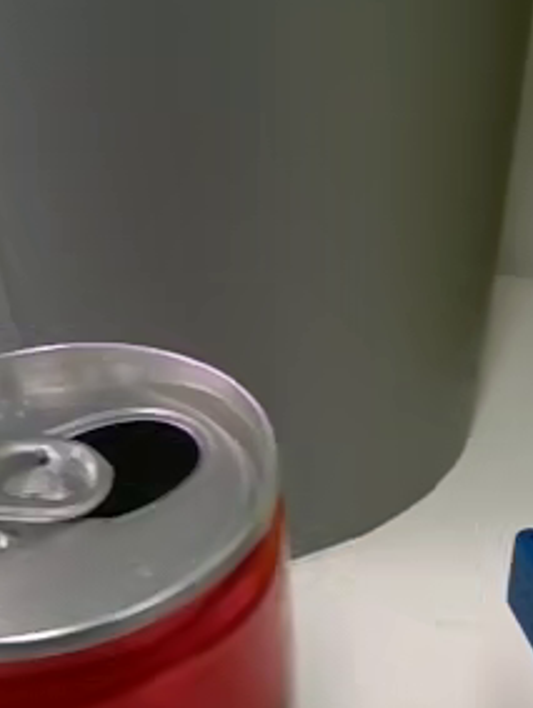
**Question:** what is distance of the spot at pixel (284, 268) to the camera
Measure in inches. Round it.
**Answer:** around 8 in

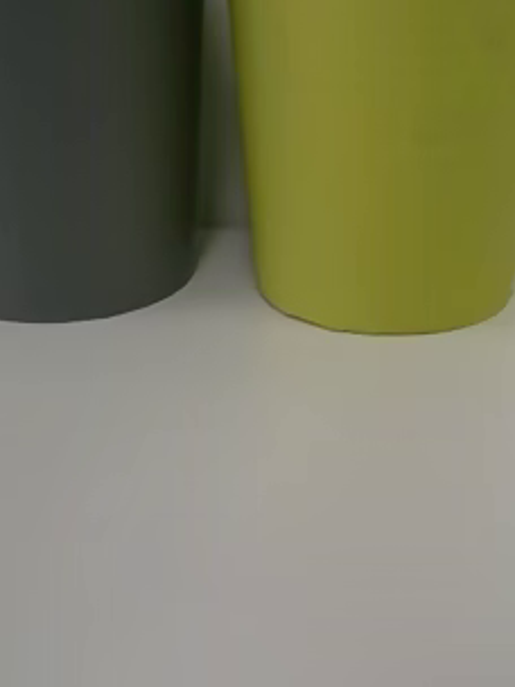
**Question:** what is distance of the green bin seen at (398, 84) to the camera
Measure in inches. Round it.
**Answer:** around 17 in

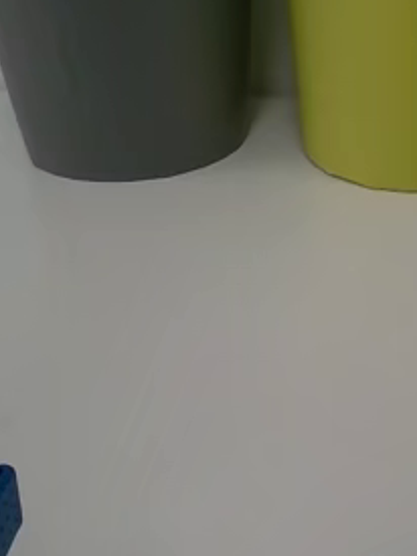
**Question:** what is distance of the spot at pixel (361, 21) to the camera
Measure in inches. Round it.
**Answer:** around 17 in

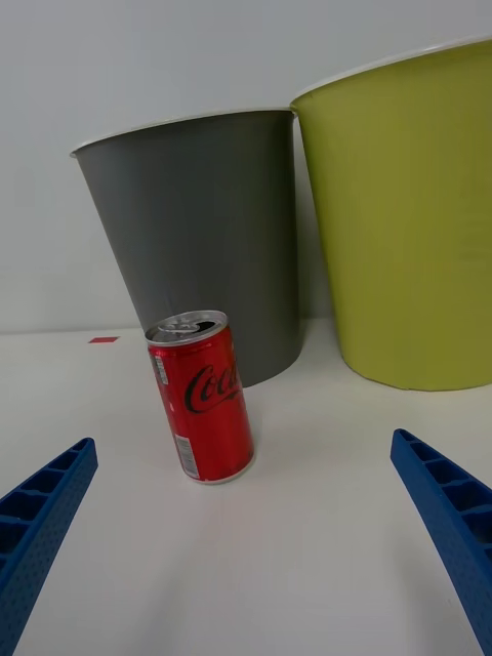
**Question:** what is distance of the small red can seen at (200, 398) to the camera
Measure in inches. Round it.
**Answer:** around 9 in

